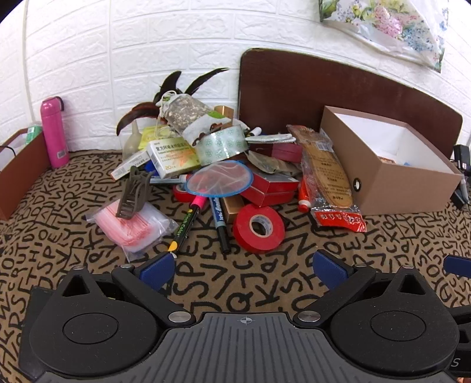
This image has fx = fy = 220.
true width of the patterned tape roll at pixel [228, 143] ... 4.6cm
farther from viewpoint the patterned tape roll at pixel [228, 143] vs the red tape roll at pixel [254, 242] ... the patterned tape roll
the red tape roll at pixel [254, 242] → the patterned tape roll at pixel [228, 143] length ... 16.1cm
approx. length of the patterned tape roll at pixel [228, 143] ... 8.5cm
